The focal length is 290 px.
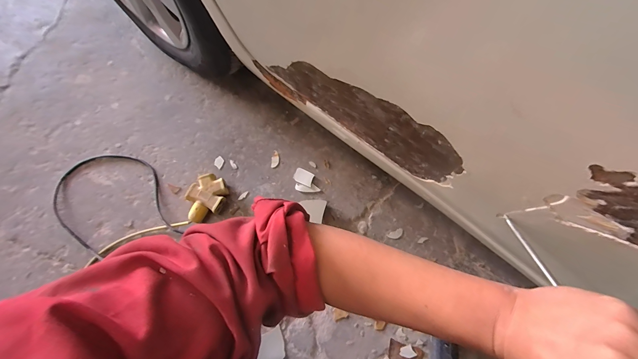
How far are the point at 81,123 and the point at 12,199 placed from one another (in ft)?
0.766

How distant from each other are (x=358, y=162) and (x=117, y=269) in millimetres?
590

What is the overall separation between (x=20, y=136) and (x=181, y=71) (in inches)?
17.50

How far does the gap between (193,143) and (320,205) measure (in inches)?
14.85

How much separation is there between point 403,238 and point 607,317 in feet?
1.725

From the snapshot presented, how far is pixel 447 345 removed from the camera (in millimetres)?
573

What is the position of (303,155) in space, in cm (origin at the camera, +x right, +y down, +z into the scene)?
(-4.0, -6.2, 75.2)

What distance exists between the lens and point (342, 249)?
0.265m

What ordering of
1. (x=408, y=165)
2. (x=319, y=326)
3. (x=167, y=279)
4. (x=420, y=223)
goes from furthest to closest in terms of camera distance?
(x=420, y=223) → (x=319, y=326) → (x=408, y=165) → (x=167, y=279)

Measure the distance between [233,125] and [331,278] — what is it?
61.4 centimetres

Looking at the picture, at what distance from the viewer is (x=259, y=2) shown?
1.575 ft

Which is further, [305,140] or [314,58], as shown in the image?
[305,140]

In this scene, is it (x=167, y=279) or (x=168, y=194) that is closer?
(x=167, y=279)

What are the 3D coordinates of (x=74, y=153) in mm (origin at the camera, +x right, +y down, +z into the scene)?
(-617, -66, 741)

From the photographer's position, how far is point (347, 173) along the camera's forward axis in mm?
735

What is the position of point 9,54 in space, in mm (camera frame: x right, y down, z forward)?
(-889, -360, 843)

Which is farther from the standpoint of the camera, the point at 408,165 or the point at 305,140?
the point at 305,140

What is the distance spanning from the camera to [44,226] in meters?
0.688

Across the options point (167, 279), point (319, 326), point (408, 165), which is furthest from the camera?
point (319, 326)

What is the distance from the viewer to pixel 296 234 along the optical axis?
26.1cm

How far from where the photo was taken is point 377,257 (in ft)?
0.854

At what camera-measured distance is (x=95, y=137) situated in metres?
0.752

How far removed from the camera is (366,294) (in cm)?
25.5
